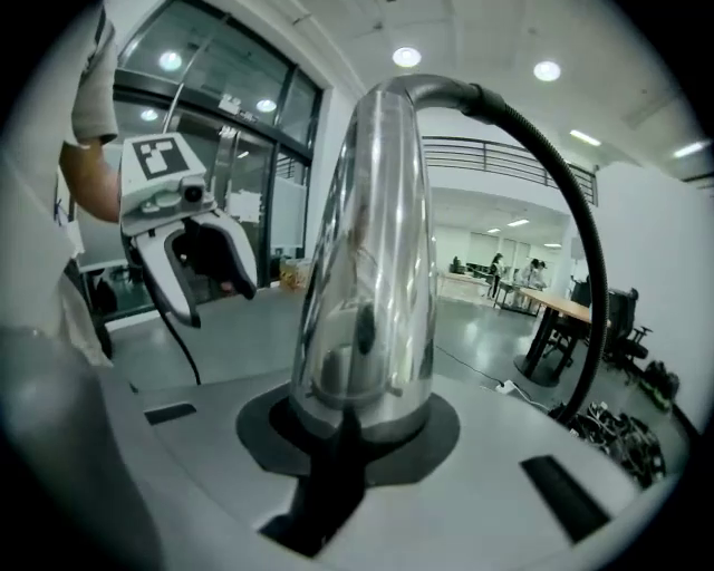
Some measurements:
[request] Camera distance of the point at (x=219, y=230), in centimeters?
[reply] About 14.4 centimeters
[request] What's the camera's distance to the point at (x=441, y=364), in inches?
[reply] About 53.8 inches
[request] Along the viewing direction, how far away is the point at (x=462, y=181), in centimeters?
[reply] About 301.6 centimeters
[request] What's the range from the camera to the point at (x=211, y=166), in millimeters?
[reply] About 1589 millimeters
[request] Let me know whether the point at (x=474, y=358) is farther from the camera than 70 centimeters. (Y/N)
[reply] Y
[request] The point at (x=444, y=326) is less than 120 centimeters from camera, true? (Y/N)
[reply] N
